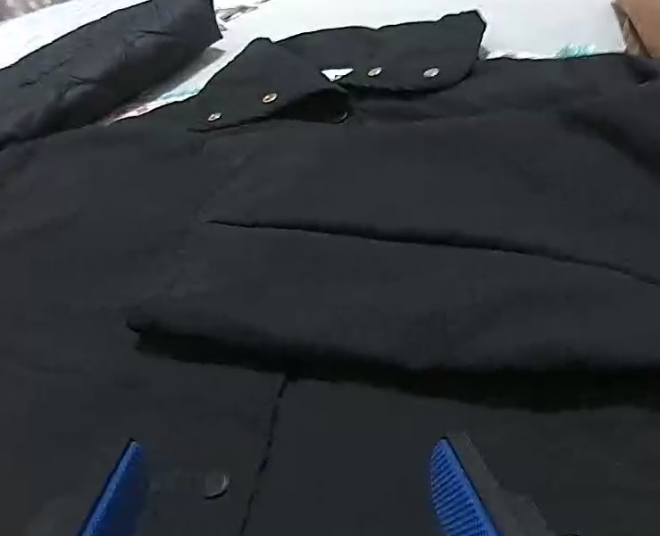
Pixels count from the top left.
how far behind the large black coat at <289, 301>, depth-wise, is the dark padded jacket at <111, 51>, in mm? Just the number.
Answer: 260
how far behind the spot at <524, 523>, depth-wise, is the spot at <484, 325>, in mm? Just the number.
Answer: 143
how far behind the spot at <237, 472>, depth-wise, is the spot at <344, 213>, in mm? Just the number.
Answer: 75
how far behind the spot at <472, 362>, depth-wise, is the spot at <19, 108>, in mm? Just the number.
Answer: 253
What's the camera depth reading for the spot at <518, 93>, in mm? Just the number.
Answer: 344
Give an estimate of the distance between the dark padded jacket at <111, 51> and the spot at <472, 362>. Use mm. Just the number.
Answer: 492
